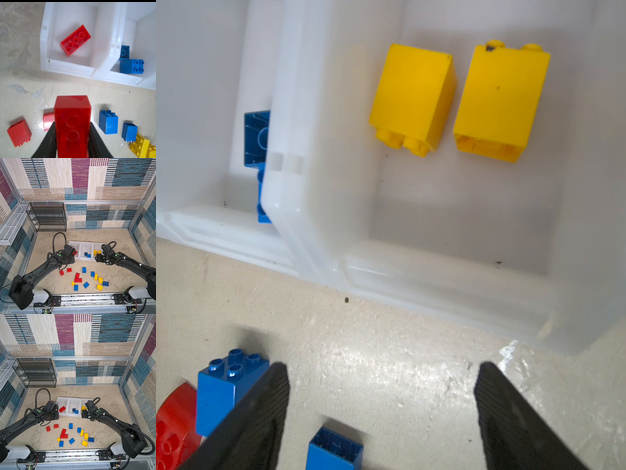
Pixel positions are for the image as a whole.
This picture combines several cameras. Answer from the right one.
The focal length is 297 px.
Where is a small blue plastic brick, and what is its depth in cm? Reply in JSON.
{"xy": [333, 454], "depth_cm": 18.2}
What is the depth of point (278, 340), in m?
0.214
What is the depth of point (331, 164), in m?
0.127
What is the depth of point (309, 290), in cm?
20.6
